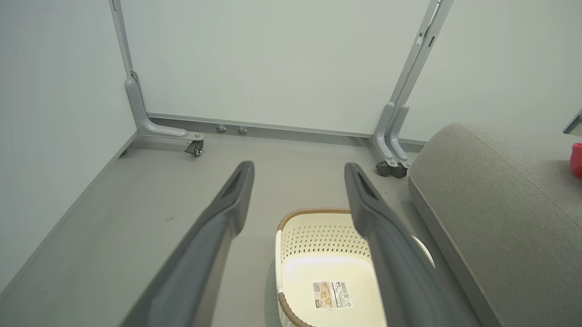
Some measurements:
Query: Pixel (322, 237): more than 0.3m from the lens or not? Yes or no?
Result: yes
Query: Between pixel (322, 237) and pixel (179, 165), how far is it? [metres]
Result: around 0.530m
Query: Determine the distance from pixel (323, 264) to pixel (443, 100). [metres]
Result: around 0.836m
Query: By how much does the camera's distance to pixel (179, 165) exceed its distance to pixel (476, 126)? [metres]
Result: around 0.192m
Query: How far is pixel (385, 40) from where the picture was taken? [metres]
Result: around 0.757m
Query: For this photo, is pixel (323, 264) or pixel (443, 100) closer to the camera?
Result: pixel (323, 264)
